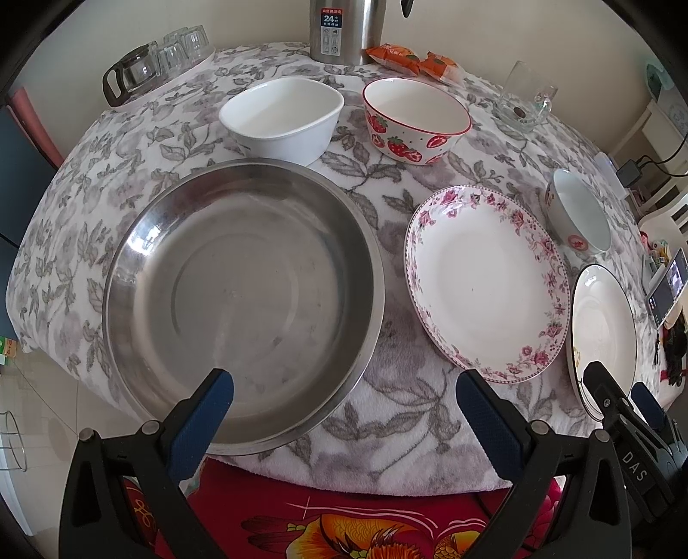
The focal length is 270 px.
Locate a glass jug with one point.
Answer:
(134,78)

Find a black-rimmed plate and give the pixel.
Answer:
(602, 339)

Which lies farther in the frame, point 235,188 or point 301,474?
point 235,188

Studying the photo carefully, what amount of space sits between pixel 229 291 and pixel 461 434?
0.22 meters

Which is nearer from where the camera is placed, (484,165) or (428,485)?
(428,485)

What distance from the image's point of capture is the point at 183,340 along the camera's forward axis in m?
0.19

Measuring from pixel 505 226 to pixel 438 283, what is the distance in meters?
0.11

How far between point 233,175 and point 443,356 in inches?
9.36

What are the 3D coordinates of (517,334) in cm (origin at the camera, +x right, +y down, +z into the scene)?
(15.7, 3.5, 19.9)

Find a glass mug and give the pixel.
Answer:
[521, 101]

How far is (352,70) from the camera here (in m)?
0.32

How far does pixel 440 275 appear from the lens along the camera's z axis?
211 millimetres

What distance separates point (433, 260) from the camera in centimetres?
21.4

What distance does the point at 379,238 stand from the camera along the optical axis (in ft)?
0.73

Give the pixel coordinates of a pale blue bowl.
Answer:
[578,211]

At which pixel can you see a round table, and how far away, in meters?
(413,455), 0.170 meters

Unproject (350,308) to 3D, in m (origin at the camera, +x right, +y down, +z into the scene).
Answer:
(0.006, 0.009, 0.193)

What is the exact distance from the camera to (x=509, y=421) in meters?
0.07

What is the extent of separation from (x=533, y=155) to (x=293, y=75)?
15.62 inches

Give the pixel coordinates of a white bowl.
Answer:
[281, 120]

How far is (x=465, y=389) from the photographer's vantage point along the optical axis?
0.313ft

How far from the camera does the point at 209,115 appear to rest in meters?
0.27
